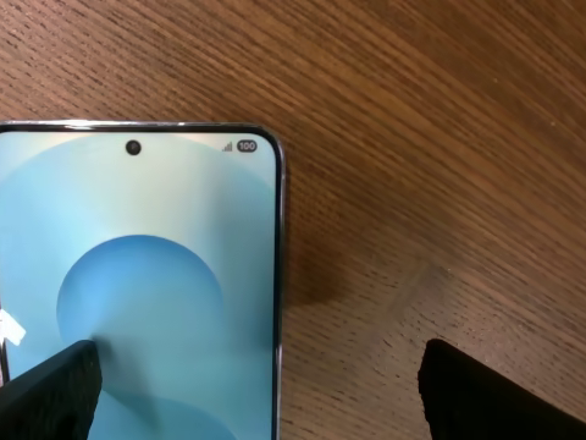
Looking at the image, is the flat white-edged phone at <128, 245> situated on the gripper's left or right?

left

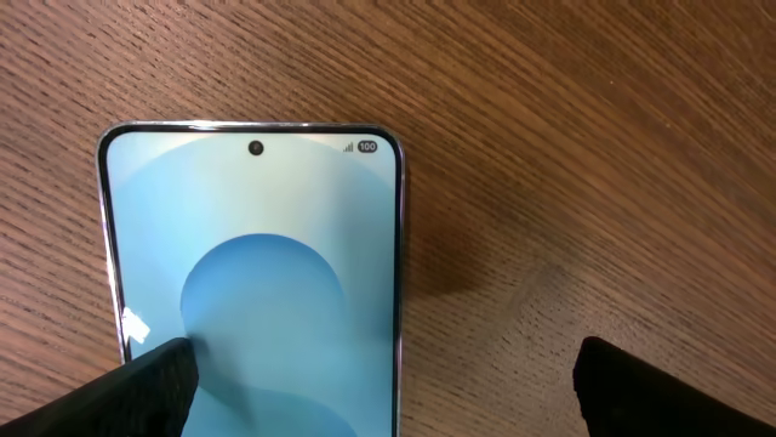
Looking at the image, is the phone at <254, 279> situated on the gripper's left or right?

left

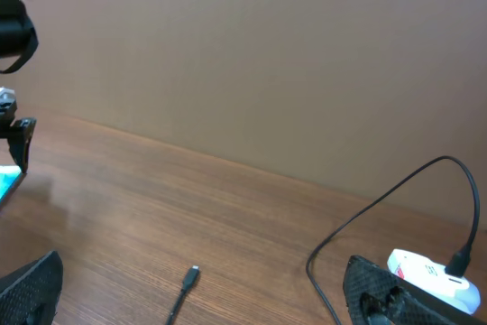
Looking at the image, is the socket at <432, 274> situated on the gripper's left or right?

right

